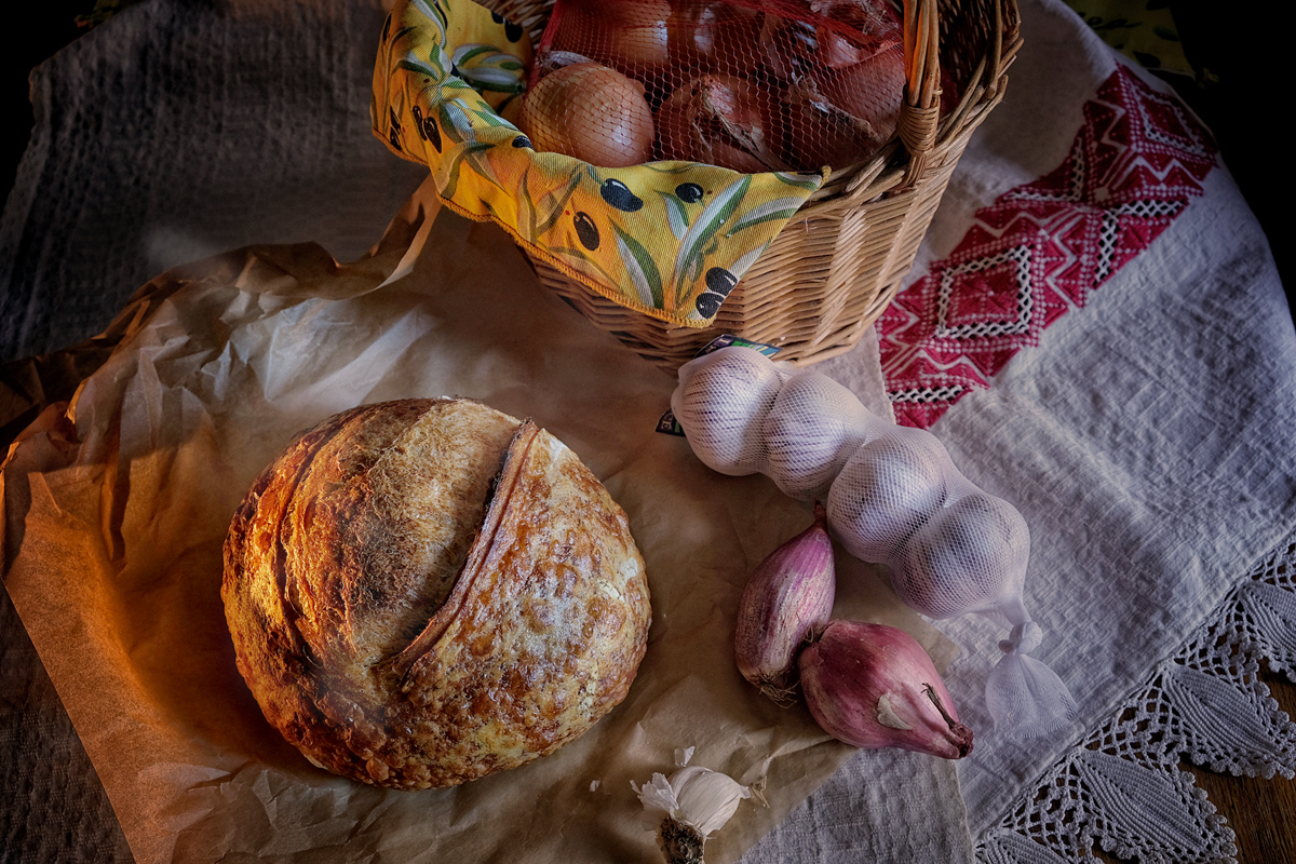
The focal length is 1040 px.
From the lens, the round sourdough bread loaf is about 18 in away.
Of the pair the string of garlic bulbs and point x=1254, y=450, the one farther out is point x=1254, y=450.
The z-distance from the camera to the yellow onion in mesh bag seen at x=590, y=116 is 21 in.
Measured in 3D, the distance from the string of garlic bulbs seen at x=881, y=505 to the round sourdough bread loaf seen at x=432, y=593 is 8 in.
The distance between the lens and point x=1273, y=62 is 28 in.
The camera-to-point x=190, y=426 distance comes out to 23 in.
